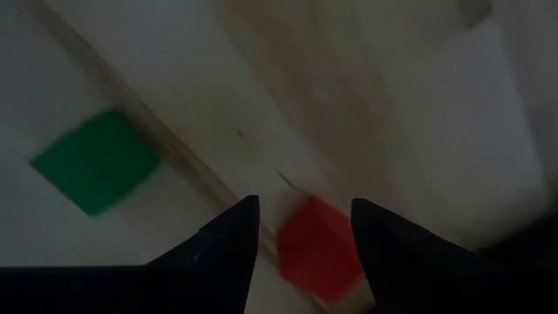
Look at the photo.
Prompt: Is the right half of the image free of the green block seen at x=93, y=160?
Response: Yes

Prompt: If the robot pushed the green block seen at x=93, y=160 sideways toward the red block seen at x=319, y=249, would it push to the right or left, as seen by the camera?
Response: Right

